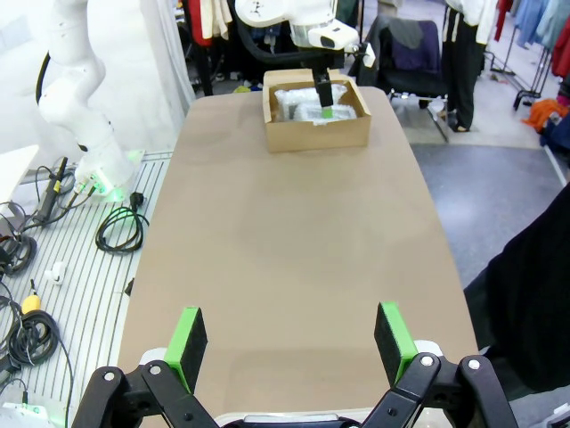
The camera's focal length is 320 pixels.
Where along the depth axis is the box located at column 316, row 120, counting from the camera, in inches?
27.6 inches
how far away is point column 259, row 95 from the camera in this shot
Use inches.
37.2 inches
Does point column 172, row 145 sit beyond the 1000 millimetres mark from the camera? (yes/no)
yes
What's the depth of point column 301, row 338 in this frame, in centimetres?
48.0 centimetres
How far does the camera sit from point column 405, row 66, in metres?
2.057 metres
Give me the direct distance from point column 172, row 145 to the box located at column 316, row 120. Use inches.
66.4 inches
